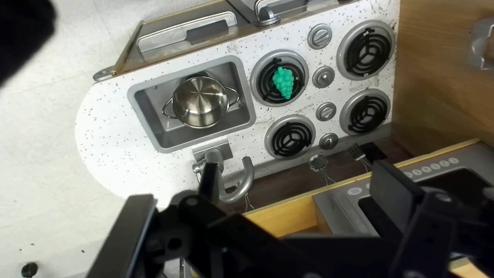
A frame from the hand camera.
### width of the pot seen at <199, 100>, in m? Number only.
0.127

